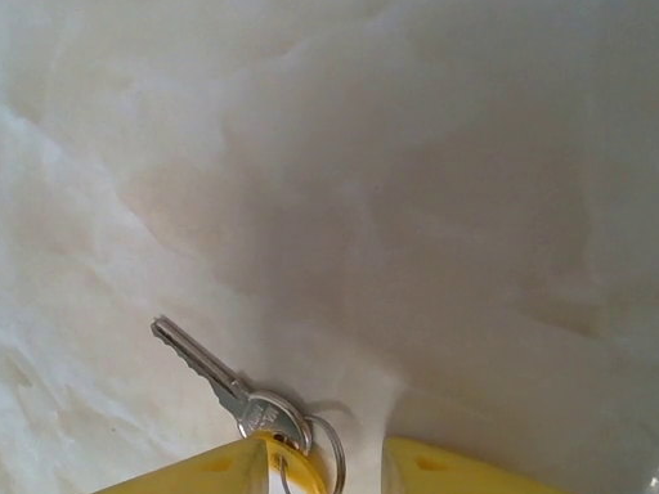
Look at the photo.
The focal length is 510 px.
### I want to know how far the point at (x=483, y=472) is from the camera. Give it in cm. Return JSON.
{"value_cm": 7.4}

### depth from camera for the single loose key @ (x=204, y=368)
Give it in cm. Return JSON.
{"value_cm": 10.5}

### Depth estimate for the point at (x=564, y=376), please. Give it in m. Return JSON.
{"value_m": 0.073}

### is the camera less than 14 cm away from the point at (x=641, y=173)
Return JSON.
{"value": true}

